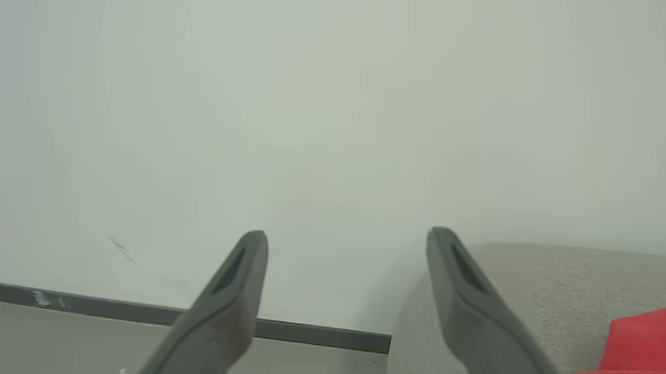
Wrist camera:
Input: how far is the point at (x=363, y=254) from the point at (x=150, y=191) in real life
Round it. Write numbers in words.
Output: Thirty-three centimetres
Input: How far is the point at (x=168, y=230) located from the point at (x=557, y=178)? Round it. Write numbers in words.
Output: Fifty-five centimetres
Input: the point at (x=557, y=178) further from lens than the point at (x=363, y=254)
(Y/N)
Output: N
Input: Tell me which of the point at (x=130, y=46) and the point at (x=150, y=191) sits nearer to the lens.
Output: The point at (x=130, y=46)
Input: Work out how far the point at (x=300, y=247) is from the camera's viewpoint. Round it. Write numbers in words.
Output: Sixty centimetres
